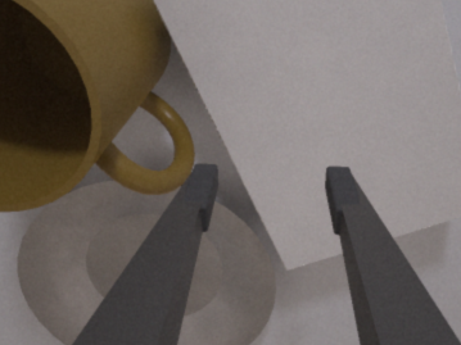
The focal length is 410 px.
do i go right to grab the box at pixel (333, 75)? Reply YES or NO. YES
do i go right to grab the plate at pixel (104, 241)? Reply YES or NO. NO
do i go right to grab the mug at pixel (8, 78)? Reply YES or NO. NO
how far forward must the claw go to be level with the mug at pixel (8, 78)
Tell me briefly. 5.9 centimetres ahead.
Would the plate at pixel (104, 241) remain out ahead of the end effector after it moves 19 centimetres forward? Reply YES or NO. NO
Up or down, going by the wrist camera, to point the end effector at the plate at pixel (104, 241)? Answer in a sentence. Head down to aim at the plate at pixel (104, 241).
